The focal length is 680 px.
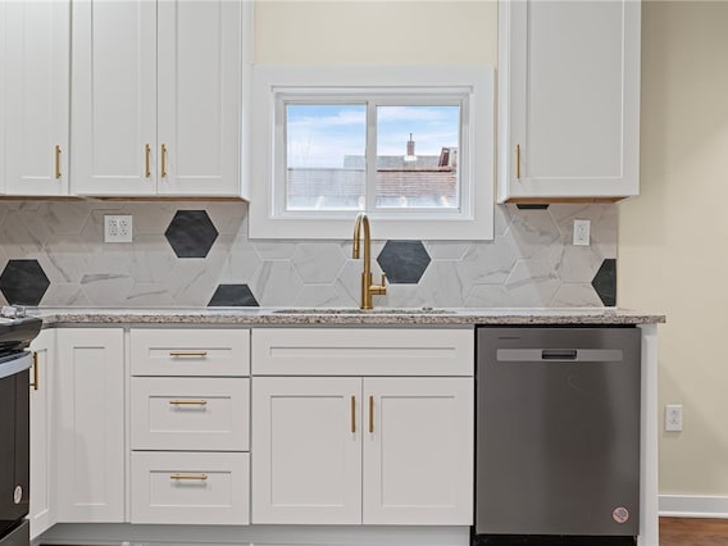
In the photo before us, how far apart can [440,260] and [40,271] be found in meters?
1.79

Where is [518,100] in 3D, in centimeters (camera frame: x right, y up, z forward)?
(61, 68, 268)

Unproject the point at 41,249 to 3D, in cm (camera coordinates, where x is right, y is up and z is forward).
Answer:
(-145, 11, 303)

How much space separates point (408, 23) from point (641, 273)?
1504 millimetres

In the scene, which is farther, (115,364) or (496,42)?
(496,42)

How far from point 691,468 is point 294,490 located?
175 centimetres

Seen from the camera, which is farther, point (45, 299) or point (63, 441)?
point (45, 299)

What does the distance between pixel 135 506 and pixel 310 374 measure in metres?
0.81

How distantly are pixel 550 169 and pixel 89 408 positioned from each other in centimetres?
198

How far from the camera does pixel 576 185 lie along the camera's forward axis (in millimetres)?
2676

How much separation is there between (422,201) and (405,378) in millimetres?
955

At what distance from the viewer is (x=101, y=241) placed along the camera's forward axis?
3.03 meters

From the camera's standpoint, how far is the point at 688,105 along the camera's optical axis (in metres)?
2.94

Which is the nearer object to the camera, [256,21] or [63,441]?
[63,441]

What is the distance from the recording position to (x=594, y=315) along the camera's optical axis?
95.4 inches

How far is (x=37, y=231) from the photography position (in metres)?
3.03

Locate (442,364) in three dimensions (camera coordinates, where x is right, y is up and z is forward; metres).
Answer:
(0.29, -0.33, 2.45)

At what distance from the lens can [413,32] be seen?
2.98m

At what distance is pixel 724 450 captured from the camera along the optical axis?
2940 millimetres

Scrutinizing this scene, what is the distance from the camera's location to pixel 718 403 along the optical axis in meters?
2.94

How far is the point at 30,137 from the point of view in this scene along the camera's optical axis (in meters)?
2.73
